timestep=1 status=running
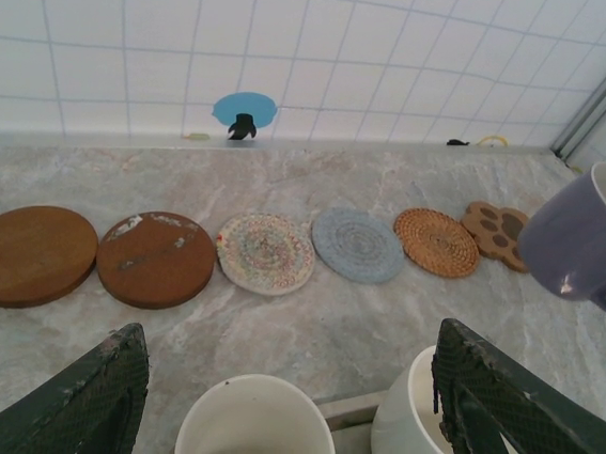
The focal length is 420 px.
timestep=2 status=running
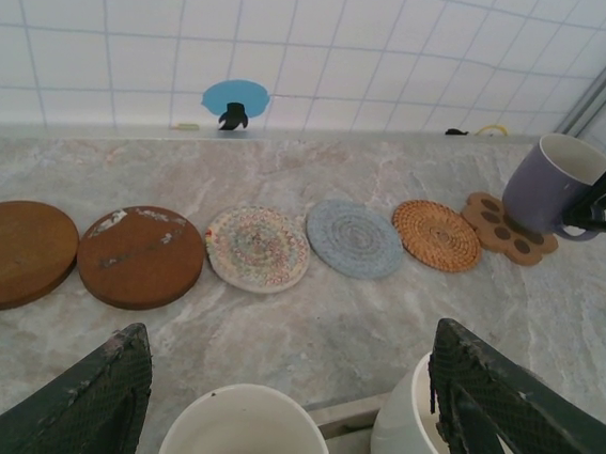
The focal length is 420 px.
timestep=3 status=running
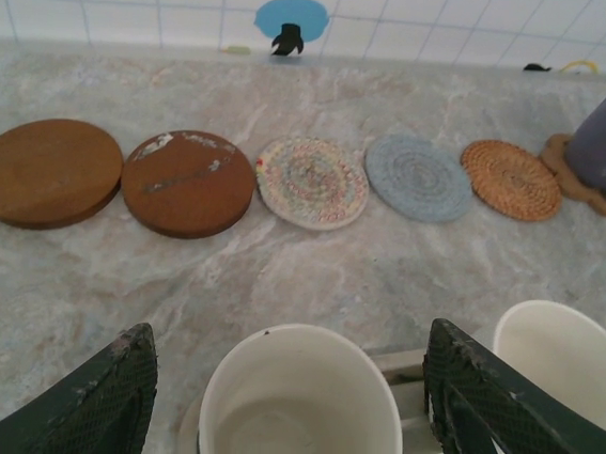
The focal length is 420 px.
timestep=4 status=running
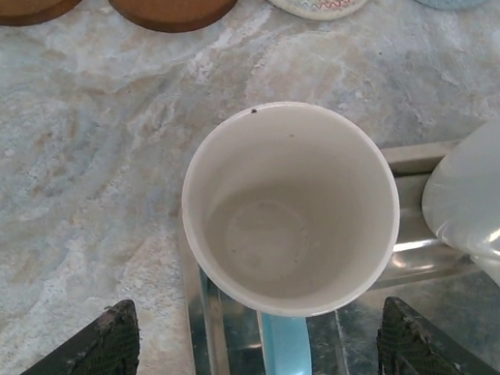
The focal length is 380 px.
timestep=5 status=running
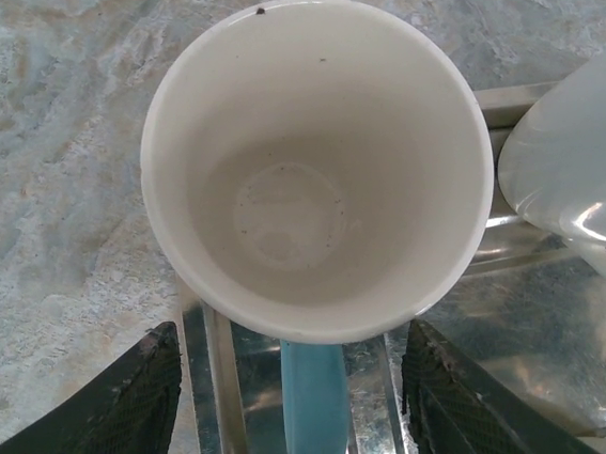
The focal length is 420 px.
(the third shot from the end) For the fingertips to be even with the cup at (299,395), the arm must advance 0.09 m.
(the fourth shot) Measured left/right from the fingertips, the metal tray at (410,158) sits 0.10 m right.
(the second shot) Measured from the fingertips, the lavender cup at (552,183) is 0.44 m away.
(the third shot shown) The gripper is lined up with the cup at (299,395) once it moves 0.01 m right and 0.14 m down.
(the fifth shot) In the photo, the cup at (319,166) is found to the right of the gripper.
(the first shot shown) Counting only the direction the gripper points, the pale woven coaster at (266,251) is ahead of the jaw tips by 0.29 m.
